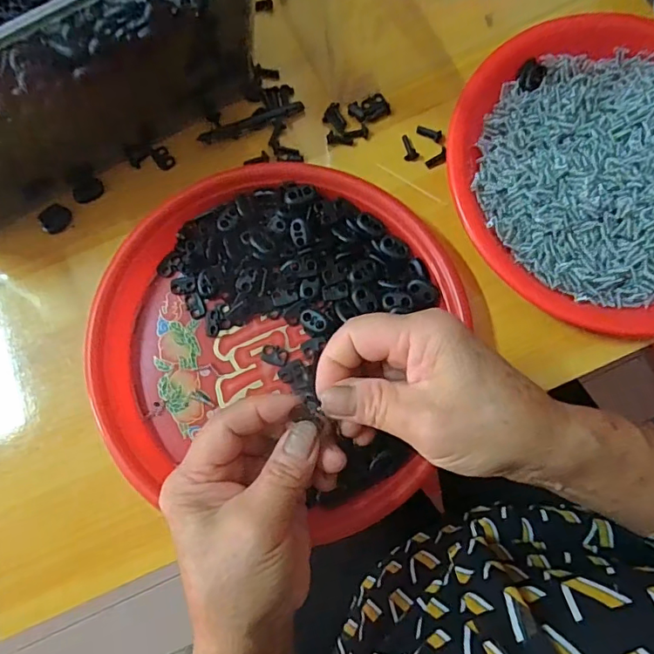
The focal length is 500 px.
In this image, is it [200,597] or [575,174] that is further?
[575,174]

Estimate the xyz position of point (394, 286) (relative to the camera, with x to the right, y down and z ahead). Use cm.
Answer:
(4.4, -2.7, 33.2)

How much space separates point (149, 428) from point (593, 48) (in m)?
0.414

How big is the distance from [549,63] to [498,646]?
1.211ft

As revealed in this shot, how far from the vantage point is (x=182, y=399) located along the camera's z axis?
0.334m

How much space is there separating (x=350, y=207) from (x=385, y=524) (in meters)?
0.315

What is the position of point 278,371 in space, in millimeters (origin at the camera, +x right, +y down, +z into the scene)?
(-32, 30, 334)

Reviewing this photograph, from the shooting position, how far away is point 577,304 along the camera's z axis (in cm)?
32.7

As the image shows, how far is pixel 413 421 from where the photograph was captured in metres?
0.214

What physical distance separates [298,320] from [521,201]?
0.168 meters

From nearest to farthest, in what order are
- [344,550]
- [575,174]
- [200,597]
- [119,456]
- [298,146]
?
[200,597], [119,456], [575,174], [298,146], [344,550]

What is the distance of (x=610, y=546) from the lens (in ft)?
1.053

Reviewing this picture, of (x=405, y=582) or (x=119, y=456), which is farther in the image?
(x=405, y=582)

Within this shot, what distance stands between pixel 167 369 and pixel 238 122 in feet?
0.610

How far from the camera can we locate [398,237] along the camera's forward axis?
1.100ft

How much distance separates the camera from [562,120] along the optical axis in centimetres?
35.1

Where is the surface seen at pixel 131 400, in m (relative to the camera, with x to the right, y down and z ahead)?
(-0.128, 0.048, 0.329)

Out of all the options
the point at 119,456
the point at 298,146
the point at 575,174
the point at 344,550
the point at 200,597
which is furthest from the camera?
the point at 344,550

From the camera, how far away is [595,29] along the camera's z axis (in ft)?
1.203

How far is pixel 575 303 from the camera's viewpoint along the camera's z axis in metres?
0.327

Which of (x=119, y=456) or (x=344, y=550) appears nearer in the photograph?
(x=119, y=456)

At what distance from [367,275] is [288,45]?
0.635ft

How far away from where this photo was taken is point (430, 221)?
36.0 centimetres
